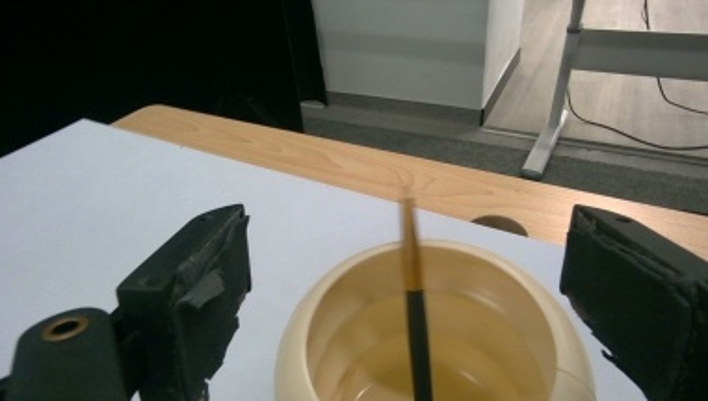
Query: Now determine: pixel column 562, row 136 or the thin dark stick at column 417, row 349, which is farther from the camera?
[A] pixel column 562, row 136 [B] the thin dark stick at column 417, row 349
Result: A
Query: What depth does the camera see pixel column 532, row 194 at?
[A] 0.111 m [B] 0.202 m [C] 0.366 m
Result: C
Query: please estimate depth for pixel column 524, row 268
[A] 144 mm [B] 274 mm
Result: B
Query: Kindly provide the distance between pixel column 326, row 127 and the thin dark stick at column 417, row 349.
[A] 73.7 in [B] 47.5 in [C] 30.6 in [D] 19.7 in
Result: A
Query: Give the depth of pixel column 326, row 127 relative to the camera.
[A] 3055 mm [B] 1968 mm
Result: B
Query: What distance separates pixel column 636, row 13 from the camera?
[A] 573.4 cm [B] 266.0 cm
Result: B
